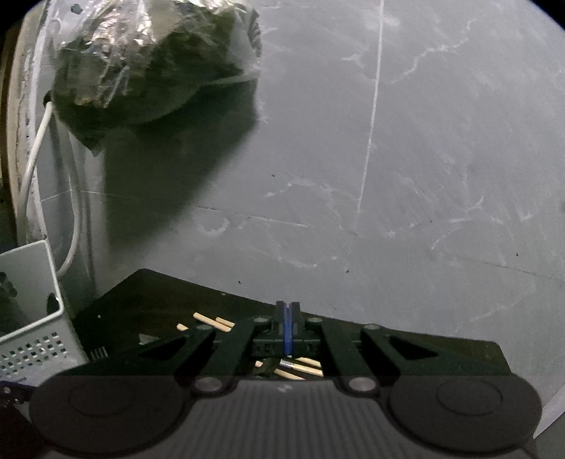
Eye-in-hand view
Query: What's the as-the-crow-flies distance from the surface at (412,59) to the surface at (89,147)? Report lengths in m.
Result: 0.433
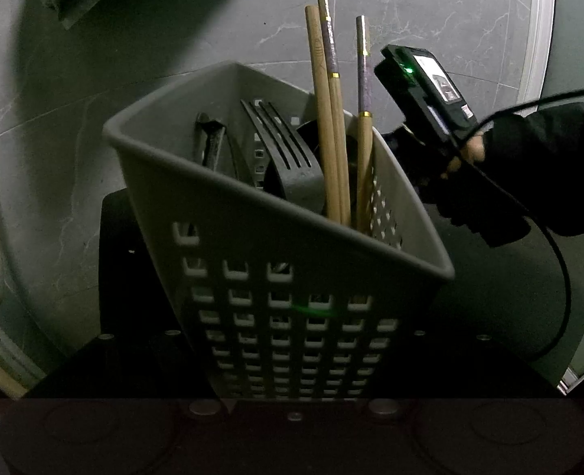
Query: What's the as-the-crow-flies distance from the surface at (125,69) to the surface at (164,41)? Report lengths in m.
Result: 0.057
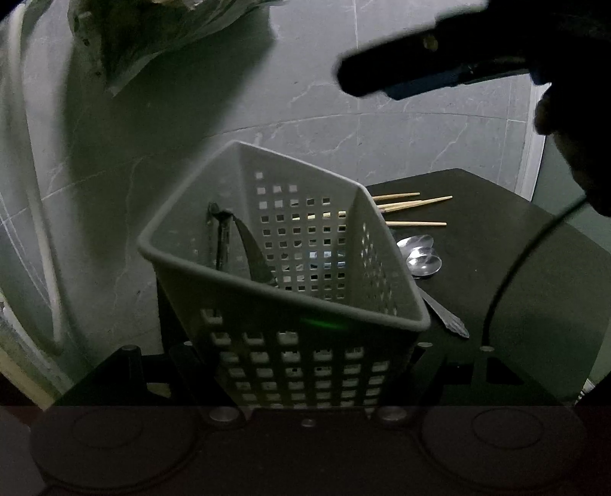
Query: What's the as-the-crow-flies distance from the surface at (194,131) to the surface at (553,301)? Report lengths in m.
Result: 0.519
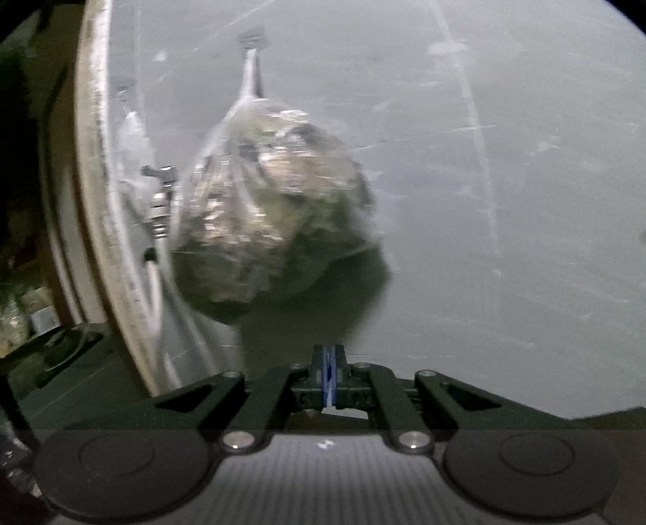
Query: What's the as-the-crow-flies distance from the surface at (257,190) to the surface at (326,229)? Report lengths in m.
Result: 0.080
